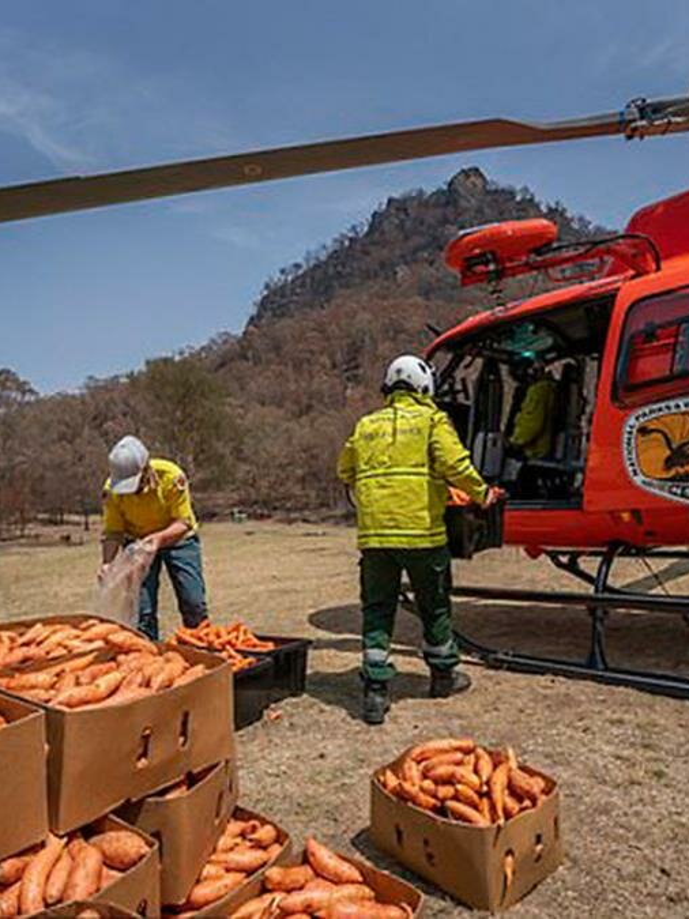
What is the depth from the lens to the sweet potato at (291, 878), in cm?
228.9
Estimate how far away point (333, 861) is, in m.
2.281
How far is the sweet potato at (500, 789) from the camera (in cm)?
263.3
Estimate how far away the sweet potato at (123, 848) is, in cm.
210.0
